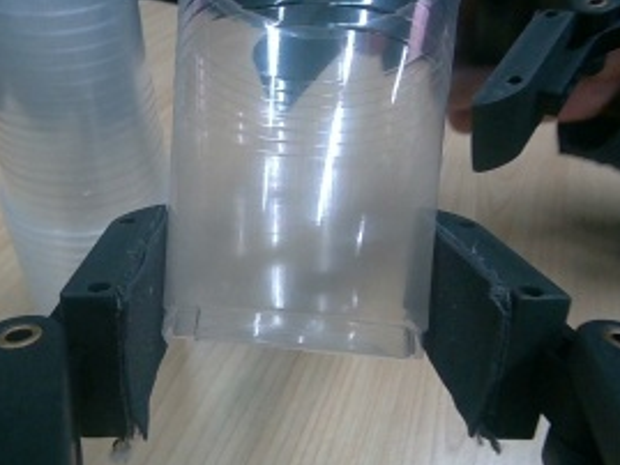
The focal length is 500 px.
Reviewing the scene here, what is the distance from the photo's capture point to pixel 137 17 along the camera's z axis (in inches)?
6.34

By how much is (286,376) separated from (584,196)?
0.906ft

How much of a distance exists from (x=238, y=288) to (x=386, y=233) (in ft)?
0.088

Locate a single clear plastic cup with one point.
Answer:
[298, 162]

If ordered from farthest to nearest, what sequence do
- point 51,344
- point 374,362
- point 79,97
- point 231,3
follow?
point 374,362 > point 79,97 > point 231,3 > point 51,344

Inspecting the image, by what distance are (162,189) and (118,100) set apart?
4.5 centimetres

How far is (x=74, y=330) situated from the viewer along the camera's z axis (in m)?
0.068

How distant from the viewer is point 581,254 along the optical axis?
13.46 inches

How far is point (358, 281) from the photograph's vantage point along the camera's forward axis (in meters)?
0.085

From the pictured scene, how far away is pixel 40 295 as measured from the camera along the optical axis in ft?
0.635

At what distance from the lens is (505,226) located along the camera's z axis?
35.4 centimetres

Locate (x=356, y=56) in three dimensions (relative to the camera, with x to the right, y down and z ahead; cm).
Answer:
(0.7, -2.9, 8.4)

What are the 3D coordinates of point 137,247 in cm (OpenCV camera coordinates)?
(-3.0, 0.3, 8.2)

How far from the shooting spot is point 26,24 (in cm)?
13.4

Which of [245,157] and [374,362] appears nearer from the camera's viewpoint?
[245,157]

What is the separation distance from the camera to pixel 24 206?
165mm

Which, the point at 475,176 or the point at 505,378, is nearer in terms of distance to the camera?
the point at 505,378

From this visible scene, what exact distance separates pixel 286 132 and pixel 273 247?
2.0 cm
